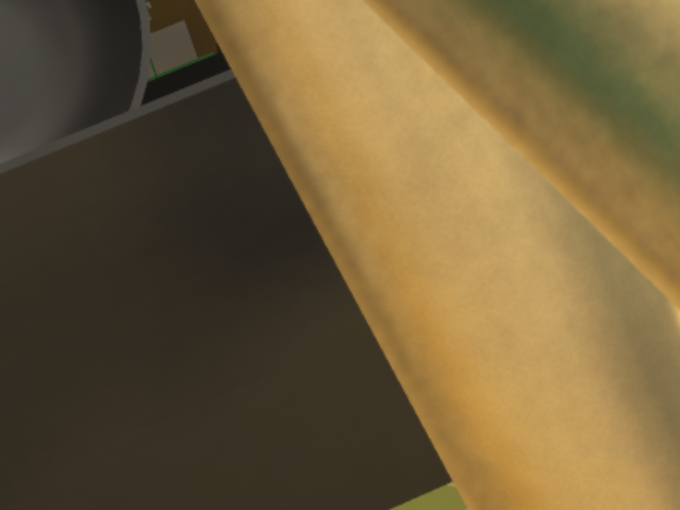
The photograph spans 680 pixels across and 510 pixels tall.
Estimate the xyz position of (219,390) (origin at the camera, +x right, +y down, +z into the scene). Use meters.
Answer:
(-0.040, 0.045, 0.633)

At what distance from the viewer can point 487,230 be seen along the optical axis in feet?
1.284

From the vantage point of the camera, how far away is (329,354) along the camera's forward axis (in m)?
0.642

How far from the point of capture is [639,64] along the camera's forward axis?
22.9cm

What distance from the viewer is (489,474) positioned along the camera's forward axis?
43.5 centimetres

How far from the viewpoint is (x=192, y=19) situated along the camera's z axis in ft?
2.814

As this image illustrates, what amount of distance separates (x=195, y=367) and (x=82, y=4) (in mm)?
139

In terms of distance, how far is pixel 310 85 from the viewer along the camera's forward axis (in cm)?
37.5

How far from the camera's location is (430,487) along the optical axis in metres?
0.711

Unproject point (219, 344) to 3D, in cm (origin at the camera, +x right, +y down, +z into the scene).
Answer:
(-3.9, 2.9, 61.8)

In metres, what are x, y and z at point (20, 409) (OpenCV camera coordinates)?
(-0.100, 0.048, 0.602)

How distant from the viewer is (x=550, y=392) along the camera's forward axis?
0.415 m

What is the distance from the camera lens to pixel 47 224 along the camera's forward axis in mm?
558
